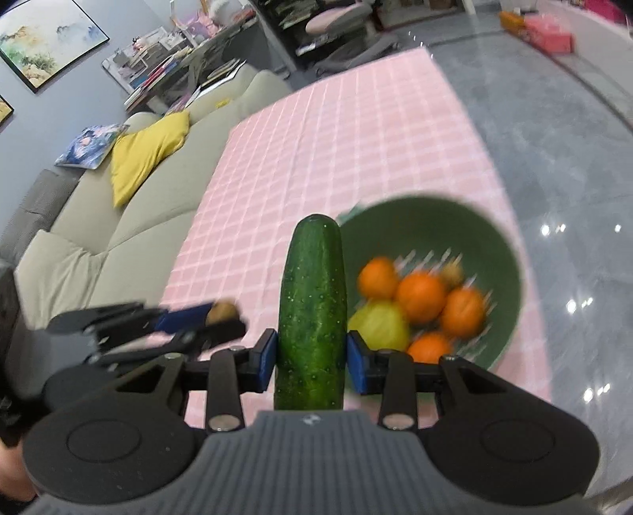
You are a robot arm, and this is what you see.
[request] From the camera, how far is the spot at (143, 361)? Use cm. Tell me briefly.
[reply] 14.0 cm, roughly.
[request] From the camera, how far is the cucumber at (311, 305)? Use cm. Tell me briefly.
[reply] 13.2 cm, roughly.
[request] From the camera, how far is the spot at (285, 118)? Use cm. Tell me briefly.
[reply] 72.6 cm, roughly.
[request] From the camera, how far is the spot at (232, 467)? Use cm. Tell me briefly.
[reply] 4.3 cm, roughly.
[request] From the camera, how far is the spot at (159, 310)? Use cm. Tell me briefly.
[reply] 20.0 cm, roughly.
